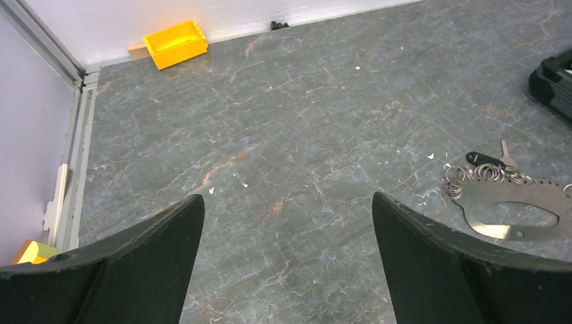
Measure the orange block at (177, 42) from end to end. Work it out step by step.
Actual size: about 10.4 cm
Opposite edges: (150, 54), (202, 33)
Size in pixels = sqrt((202 - 150)^2 + (54 - 33)^2) = 56 px
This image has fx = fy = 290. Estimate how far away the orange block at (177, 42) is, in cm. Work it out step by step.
Depth = focal length * actual size / size in pixels = 290 * 10.4 / 56 = 53.9 cm
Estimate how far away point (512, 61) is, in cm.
50.1
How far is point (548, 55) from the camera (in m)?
0.50
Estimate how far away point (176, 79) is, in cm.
52.4
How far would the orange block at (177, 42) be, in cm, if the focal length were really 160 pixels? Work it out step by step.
Depth = focal length * actual size / size in pixels = 160 * 10.4 / 56 = 29.7 cm
